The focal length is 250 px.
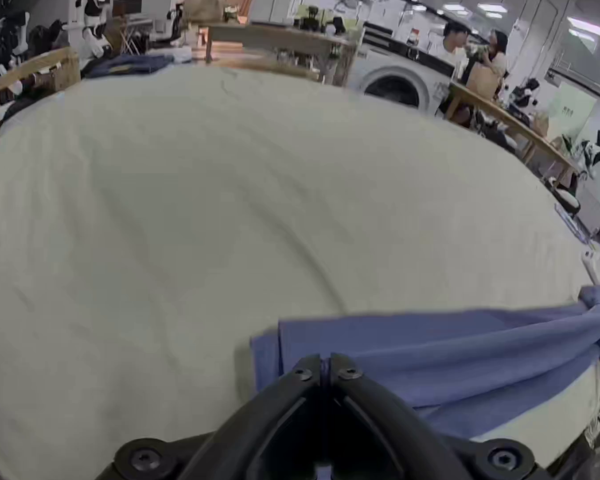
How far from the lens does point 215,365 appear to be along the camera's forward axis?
156 millimetres

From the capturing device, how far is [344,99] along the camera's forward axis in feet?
2.29

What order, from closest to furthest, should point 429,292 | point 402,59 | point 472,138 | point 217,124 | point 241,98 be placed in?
point 429,292 < point 217,124 < point 241,98 < point 472,138 < point 402,59

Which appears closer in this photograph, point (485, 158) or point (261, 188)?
point (261, 188)

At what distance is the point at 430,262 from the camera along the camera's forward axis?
0.27 meters

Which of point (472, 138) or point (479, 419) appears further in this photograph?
point (472, 138)

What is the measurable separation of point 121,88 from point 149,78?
0.349 ft

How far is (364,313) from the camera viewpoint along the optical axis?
20.8 centimetres

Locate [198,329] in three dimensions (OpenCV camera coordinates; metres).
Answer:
(-0.076, 0.065, 0.172)

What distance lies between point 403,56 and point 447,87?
335 millimetres

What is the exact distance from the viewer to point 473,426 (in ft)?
0.38

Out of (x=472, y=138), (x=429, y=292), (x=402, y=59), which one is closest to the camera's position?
(x=429, y=292)

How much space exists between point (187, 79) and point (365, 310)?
2.444 ft

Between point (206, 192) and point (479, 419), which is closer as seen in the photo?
point (479, 419)

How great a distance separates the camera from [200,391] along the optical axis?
14.2cm

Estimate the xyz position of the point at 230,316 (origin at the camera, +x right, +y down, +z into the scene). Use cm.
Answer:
(-5.4, 5.8, 18.5)

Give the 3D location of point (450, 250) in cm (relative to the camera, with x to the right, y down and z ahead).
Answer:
(19.7, 1.3, 29.3)

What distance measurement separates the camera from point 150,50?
2.42 m

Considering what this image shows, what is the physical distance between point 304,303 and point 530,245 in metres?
0.49

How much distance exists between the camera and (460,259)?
284mm

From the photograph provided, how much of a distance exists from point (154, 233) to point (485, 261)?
0.41 meters

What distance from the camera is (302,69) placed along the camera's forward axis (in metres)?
1.56
